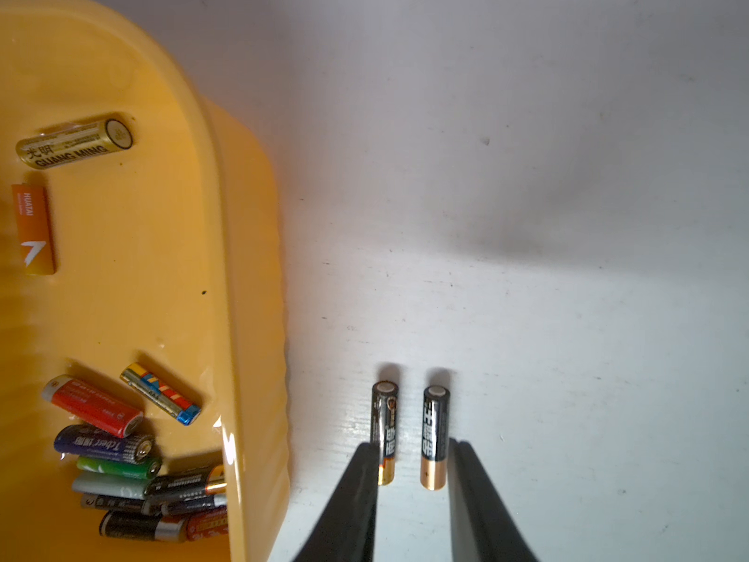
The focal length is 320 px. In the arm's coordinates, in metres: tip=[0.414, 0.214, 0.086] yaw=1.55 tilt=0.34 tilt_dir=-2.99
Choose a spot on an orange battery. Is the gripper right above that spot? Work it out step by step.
Orange battery: at (39, 247)
Where the gripper would land: (417, 364)
Error right in the picture ≈ -0.193 m
Error up in the picture ≈ 0.057 m
Picture right, in the arm's axes = (cos(yaw), sin(yaw)) = (cos(1.55), sin(1.55)) = (0.021, 1.000)
Picture up, in the arm's axes = (-sin(yaw), cos(yaw)) = (-1.000, 0.021)
Move = error right × picture right + error up × picture up = -0.193 × (0.021, 1.000) + 0.057 × (-1.000, 0.021) = (-0.061, -0.192) m
Target = tip + move = (0.414, 0.214) + (-0.061, -0.192) = (0.353, 0.022) m
Distance to move = √((-0.061)² + (-0.192)²) = 0.201 m
Lined up (within 0.02 m)? 0.201 ≥ 0.02, so no
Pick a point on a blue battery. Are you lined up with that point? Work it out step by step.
Blue battery: at (79, 439)
Where the gripper would land: (417, 364)
Error right in the picture ≈ -0.182 m
Error up in the picture ≈ -0.040 m
Picture right, in the arm's axes = (cos(yaw), sin(yaw)) = (cos(1.55), sin(1.55)) = (0.021, 1.000)
Picture up, in the arm's axes = (-sin(yaw), cos(yaw)) = (-1.000, 0.021)
Move = error right × picture right + error up × picture up = -0.182 × (0.021, 1.000) + (-0.040) × (-1.000, 0.021) = (0.036, -0.183) m
Target = tip + move = (0.414, 0.214) + (0.036, -0.183) = (0.450, 0.031) m
Distance to move = √(0.036² + (-0.183)²) = 0.187 m
Lined up (within 0.02 m)? 0.187 ≥ 0.02, so no
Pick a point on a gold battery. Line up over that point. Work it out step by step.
Gold battery: at (101, 137)
Where the gripper would land: (417, 364)
Error right in the picture ≈ -0.146 m
Error up in the picture ≈ 0.104 m
Picture right, in the arm's axes = (cos(yaw), sin(yaw)) = (cos(1.55), sin(1.55)) = (0.021, 1.000)
Picture up, in the arm's axes = (-sin(yaw), cos(yaw)) = (-1.000, 0.021)
Move = error right × picture right + error up × picture up = -0.146 × (0.021, 1.000) + 0.104 × (-1.000, 0.021) = (-0.107, -0.144) m
Target = tip + move = (0.414, 0.214) + (-0.107, -0.144) = (0.307, 0.070) m
Distance to move = √((-0.107)² + (-0.144)²) = 0.179 m
Lined up before moving (within 0.02 m)? 0.179 ≥ 0.02, so no
